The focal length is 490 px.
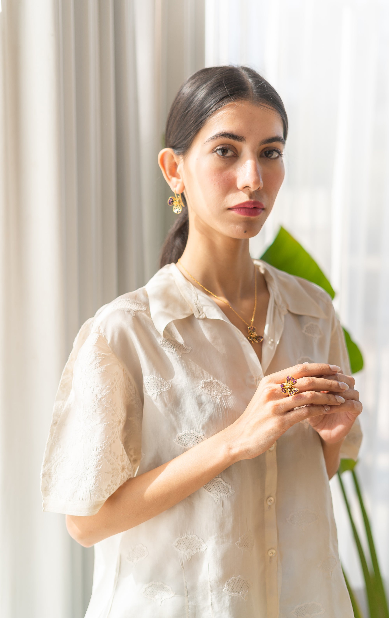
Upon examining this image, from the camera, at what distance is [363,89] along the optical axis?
1688mm

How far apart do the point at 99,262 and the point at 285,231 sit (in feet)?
1.72

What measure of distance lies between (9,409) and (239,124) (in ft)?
2.54

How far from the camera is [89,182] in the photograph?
1.24 meters

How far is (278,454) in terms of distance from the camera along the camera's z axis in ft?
3.10

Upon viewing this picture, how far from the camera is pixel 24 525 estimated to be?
3.68 feet

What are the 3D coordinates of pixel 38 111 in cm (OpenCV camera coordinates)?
(-35, -44, 109)

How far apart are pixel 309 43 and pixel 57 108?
100 centimetres

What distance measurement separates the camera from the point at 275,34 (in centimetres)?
163

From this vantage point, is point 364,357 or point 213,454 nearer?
point 213,454

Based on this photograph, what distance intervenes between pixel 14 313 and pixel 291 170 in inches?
43.3

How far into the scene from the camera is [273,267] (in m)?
1.24

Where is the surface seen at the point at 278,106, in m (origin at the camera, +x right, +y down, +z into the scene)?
(0.18, -0.42, 1.02)

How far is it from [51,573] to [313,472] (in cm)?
68

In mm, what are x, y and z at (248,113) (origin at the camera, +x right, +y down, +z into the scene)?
(105, -381, 953)

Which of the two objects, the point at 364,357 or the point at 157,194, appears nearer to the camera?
the point at 157,194

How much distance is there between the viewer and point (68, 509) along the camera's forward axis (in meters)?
0.83

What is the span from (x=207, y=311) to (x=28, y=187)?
495 millimetres

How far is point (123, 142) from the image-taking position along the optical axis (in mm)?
1360

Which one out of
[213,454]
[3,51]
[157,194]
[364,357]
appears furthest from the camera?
[364,357]

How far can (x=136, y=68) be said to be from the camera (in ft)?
4.59

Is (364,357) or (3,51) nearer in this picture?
(3,51)

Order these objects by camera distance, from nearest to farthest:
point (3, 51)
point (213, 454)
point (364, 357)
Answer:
1. point (213, 454)
2. point (3, 51)
3. point (364, 357)
